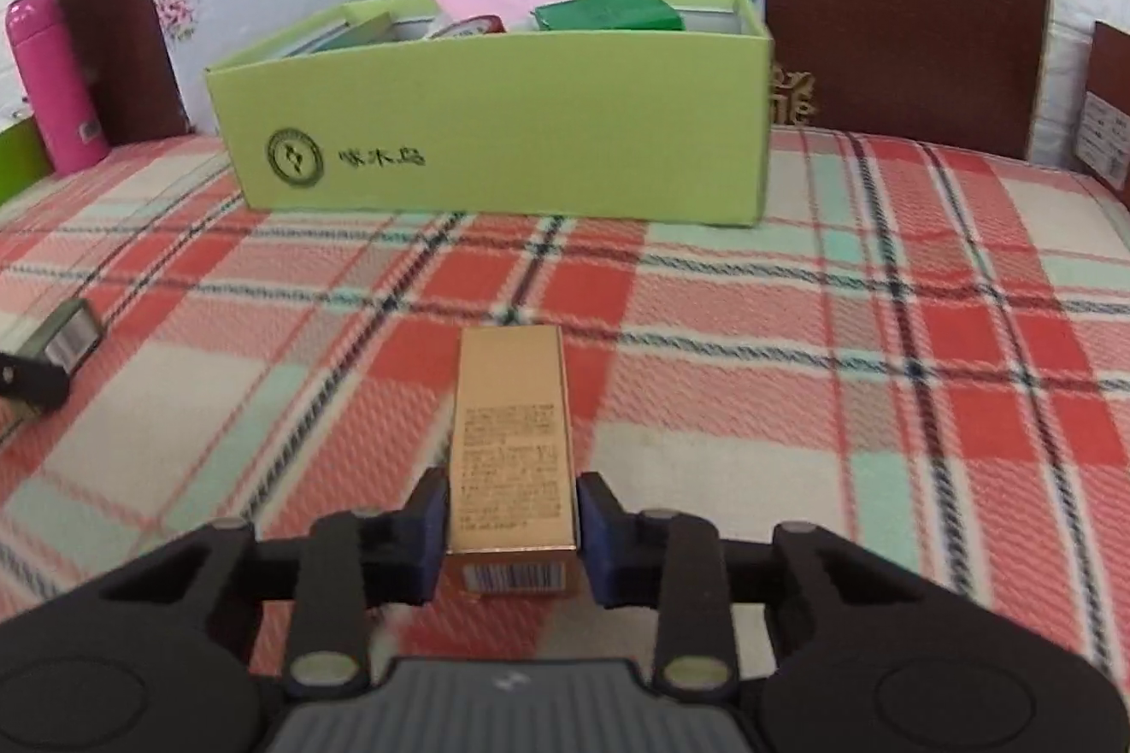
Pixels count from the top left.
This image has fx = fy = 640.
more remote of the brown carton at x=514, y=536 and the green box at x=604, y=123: the green box
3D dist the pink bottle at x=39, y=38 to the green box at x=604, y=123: 55.2 centimetres
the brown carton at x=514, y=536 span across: 2.6 centimetres
